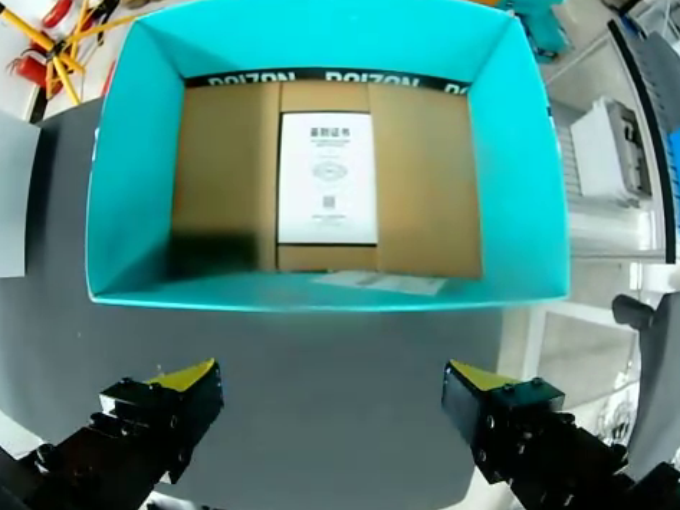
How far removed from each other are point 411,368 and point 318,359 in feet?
0.380

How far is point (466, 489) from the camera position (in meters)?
0.354

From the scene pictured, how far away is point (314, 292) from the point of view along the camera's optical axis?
0.238 meters

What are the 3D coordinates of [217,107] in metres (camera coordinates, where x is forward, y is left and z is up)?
(0.340, 0.158, 0.194)

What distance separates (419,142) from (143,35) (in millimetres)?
348

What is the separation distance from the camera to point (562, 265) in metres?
0.204

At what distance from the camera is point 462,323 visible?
353 mm

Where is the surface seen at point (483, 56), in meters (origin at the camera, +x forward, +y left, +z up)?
(0.270, -0.168, 0.232)

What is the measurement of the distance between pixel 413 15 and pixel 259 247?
308 millimetres

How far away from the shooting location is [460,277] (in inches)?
13.58

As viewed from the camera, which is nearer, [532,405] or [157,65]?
[532,405]

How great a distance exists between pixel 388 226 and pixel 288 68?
23.0 centimetres

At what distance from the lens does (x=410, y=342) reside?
1.150 feet

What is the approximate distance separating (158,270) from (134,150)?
0.139m

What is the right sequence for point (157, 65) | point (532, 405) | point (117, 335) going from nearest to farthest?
point (532, 405)
point (157, 65)
point (117, 335)

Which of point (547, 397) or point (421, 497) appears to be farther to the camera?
point (421, 497)

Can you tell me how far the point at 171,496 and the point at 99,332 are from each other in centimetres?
30.7

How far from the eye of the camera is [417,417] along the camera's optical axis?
1.151 ft

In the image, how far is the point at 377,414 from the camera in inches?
13.74

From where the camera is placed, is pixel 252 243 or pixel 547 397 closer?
pixel 547 397

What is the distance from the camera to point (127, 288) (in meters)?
0.240

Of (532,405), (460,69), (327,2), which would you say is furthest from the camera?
(460,69)

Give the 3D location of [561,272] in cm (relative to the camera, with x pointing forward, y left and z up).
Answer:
(20.6, -18.6, -1.3)
